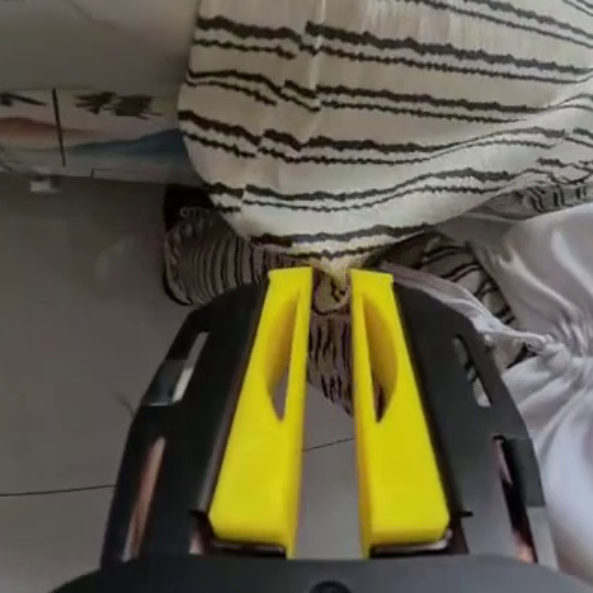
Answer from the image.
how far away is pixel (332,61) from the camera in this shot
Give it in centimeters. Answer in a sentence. In camera coordinates, pixel (332,61) has a depth of 14.3 cm.
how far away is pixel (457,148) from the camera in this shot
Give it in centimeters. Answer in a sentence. In camera coordinates, pixel (457,148) has a depth of 19.3 cm.
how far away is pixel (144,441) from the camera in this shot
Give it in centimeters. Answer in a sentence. In camera coordinates, pixel (144,441) has a depth of 7.6 cm.
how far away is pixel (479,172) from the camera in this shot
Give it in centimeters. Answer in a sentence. In camera coordinates, pixel (479,172) has a depth of 19.7 cm.
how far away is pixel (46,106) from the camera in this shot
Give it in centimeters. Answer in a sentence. In camera coordinates, pixel (46,106) has a depth of 21.8 cm.
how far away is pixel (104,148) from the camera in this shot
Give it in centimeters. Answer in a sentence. In camera coordinates, pixel (104,148) has a depth of 32.8 cm.
